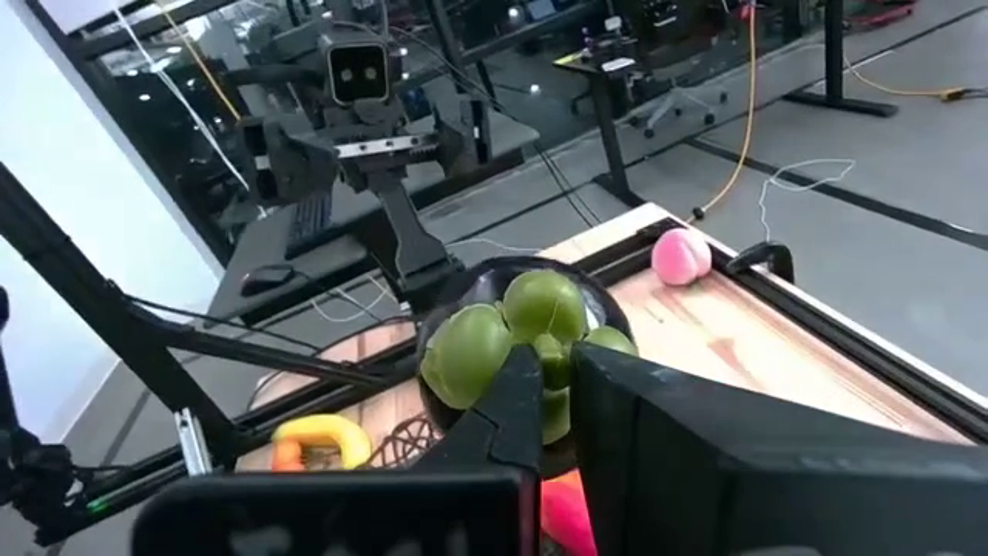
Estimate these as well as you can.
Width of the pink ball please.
roughly 3 in
